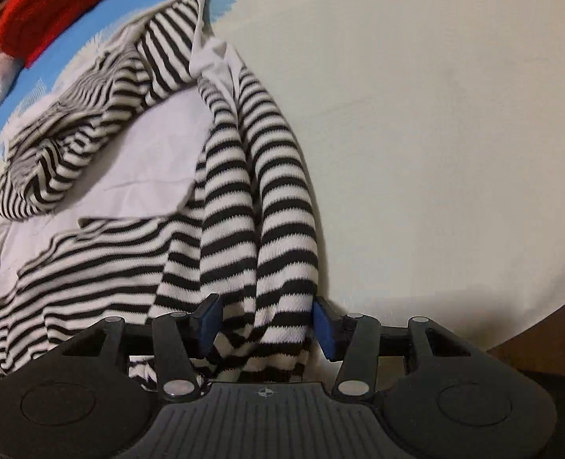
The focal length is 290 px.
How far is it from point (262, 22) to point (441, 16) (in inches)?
7.62

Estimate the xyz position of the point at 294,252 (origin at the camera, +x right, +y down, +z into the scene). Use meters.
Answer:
(0.006, 0.012, 0.159)

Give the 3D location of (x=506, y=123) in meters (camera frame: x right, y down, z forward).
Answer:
(0.172, -0.080, 0.168)

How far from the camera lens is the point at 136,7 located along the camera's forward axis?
425 mm

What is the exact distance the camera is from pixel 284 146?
0.630 ft

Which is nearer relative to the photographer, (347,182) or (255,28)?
(347,182)

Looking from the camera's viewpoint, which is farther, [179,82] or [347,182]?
[179,82]

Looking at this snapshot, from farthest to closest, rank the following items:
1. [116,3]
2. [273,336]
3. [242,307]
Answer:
[116,3] → [242,307] → [273,336]

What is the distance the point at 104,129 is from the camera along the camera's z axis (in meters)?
0.243

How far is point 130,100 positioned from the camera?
0.252 meters

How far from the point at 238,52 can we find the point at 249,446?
0.306 meters

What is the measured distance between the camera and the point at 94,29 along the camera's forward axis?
1.527ft

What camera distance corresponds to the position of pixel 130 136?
25.1 centimetres

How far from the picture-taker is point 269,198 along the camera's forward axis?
177 mm

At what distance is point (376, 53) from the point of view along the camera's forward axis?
0.702 feet

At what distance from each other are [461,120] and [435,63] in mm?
61

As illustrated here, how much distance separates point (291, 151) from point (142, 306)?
0.495 feet

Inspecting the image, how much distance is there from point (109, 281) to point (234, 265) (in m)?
0.120

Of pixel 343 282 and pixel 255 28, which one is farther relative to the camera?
pixel 255 28

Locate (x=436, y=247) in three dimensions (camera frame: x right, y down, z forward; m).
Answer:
(0.094, 0.011, 0.164)

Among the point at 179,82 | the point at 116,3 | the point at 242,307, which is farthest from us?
the point at 116,3

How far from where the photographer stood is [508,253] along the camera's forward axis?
5.90 inches

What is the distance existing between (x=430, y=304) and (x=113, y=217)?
24.7 cm
